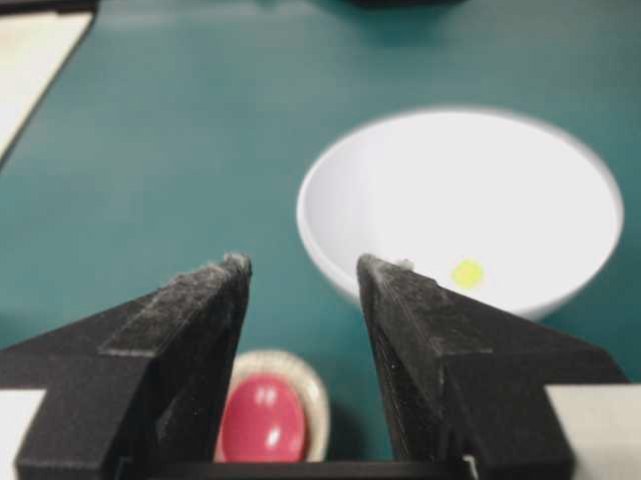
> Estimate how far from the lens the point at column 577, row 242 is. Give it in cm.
around 31.8 centimeters
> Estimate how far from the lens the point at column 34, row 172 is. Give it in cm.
around 47.7 centimeters
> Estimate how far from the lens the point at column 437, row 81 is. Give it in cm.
around 51.8 centimeters
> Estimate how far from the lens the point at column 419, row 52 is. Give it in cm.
around 55.5 centimeters
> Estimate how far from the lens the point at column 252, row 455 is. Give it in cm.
around 28.1 centimeters
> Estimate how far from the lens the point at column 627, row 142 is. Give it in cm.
around 43.9 centimeters
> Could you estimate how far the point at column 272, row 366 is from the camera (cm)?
around 29.9 centimeters
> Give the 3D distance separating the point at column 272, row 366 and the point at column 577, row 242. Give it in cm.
around 15.9 centimeters
